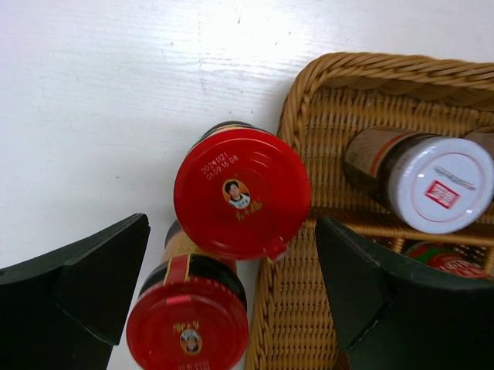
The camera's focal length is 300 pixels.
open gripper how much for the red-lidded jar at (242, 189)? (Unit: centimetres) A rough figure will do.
6

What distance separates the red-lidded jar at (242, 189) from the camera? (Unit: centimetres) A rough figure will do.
14

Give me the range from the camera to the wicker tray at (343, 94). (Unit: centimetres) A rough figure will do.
26

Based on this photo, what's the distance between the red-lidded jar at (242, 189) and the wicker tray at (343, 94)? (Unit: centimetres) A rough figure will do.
17

